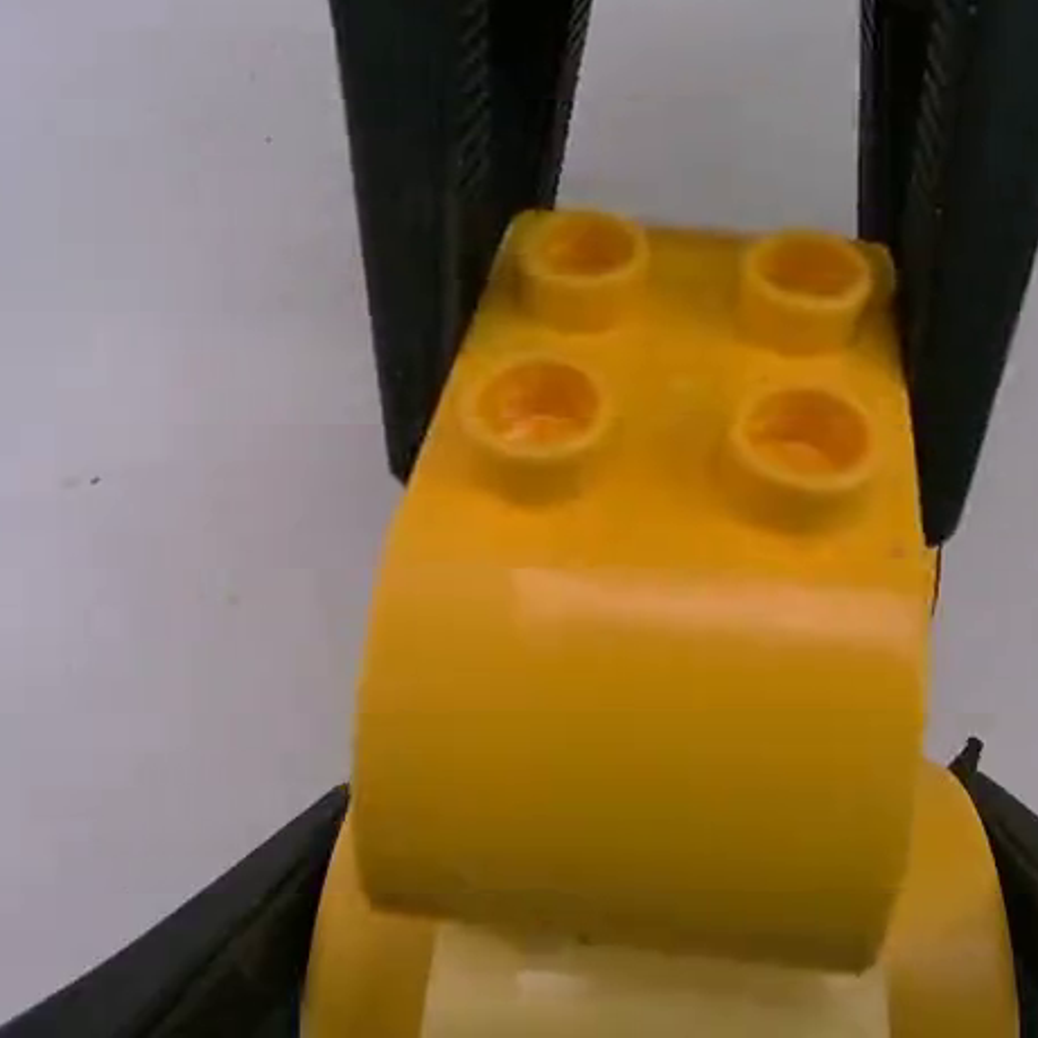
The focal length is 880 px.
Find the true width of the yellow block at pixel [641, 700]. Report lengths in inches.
1.2 inches
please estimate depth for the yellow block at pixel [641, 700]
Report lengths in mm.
49 millimetres
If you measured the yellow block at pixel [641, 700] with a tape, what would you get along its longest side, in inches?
2.0 inches
